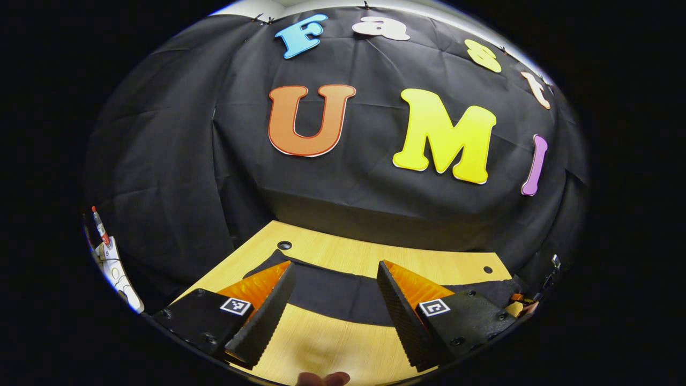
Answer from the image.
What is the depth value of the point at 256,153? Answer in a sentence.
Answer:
The point at 256,153 has a depth from the camera of 57.2 cm.
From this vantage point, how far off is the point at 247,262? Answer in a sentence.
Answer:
The distance from the camera to the point at 247,262 comes out to 45.0 cm.
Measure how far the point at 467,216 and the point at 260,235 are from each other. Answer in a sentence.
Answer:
The distance from the point at 467,216 to the point at 260,235 is 79.2 cm.
